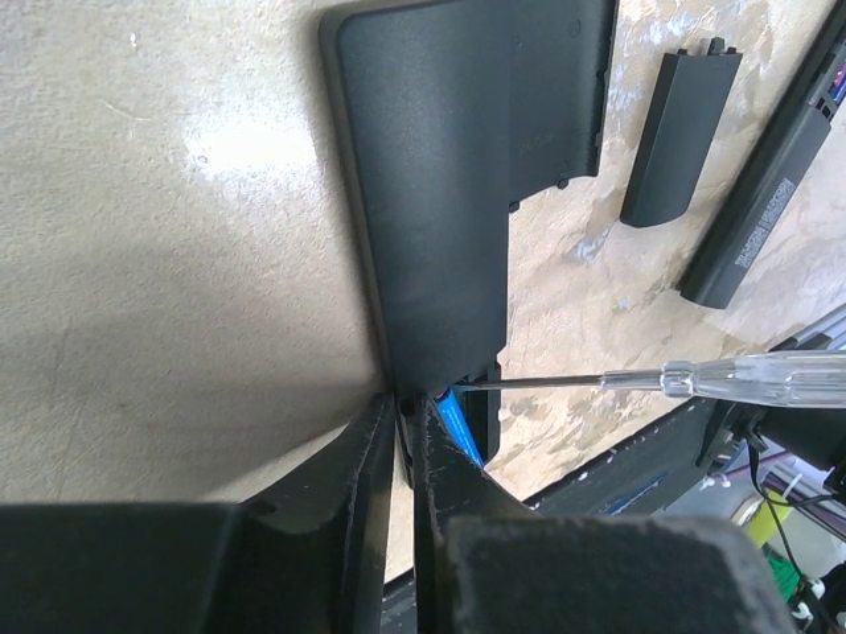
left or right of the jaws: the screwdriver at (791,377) Right
